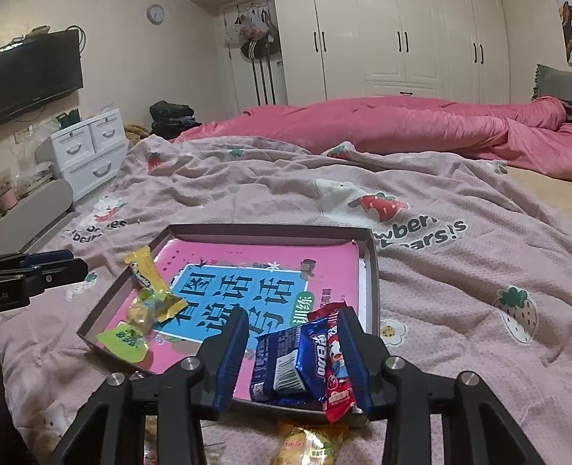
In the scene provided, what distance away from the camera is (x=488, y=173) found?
38.6 centimetres

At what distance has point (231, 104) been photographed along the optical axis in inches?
123.75

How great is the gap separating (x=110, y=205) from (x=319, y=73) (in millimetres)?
2349

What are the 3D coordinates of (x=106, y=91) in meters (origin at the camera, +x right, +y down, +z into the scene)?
(-1.380, -1.104, 1.411)

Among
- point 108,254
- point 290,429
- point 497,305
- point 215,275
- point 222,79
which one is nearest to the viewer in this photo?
point 290,429

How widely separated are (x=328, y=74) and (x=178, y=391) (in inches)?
105.97

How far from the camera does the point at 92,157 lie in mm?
1162

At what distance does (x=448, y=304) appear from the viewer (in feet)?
0.710

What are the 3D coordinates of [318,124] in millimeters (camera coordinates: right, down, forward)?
(89, -305, 683)

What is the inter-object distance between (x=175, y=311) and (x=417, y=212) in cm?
32.5

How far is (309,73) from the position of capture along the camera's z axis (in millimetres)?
2218

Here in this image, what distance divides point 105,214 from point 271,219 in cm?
42.4

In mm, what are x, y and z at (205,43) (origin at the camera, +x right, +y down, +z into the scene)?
(-988, -2304, 2419)

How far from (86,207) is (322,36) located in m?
2.421

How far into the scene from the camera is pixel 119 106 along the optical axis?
5.183 ft

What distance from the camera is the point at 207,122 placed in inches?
108.20

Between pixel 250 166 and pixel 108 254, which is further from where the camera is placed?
pixel 250 166

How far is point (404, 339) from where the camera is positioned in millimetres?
203

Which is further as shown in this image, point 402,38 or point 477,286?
point 402,38

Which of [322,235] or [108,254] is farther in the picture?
[108,254]

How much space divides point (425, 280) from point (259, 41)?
341.7cm

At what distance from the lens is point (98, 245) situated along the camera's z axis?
38.3 cm

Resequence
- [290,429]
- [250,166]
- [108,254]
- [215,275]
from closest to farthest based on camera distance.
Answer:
[290,429]
[215,275]
[108,254]
[250,166]
